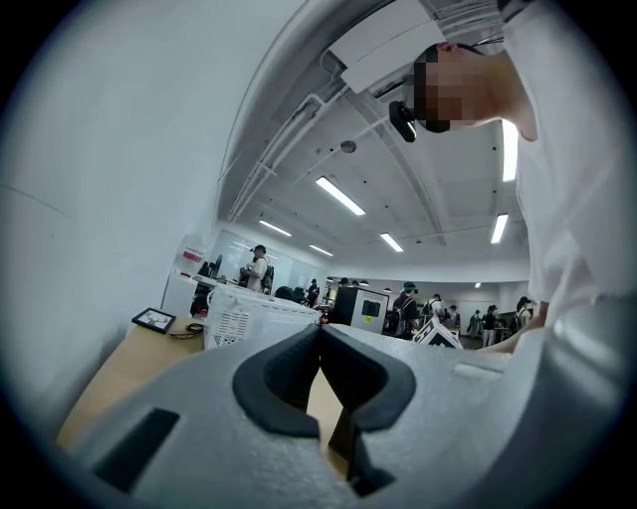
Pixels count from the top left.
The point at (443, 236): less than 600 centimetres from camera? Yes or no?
Yes.
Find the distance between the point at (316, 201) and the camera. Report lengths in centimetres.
443.7 centimetres.
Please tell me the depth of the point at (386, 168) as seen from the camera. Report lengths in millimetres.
2686 millimetres.
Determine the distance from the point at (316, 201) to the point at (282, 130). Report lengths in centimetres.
293.2 centimetres.
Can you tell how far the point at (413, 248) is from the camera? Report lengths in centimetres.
509.7 centimetres.
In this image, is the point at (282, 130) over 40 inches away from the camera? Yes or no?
Yes.
